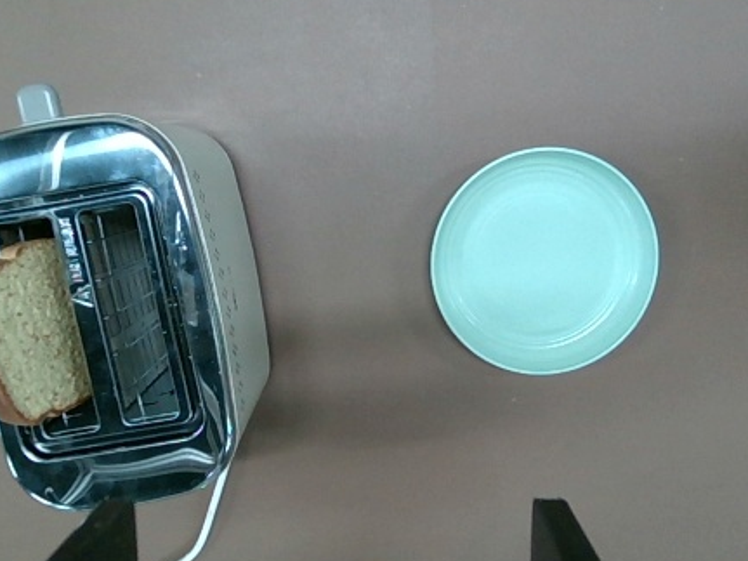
How far am I from the toaster near (115,313), measured at the fingertips? Give it in cm.
30.8 cm.

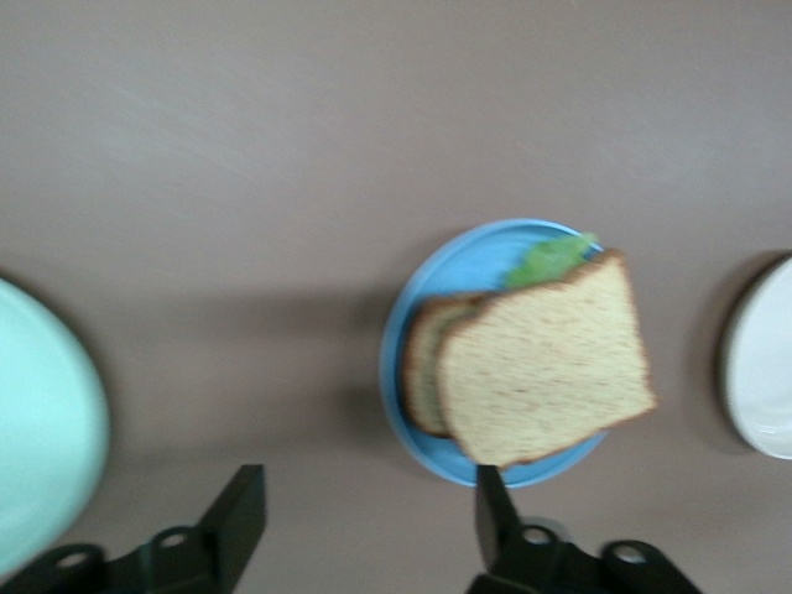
How far am I from the lettuce, measured at the fingertips? Give it in cm.
21.9 cm.

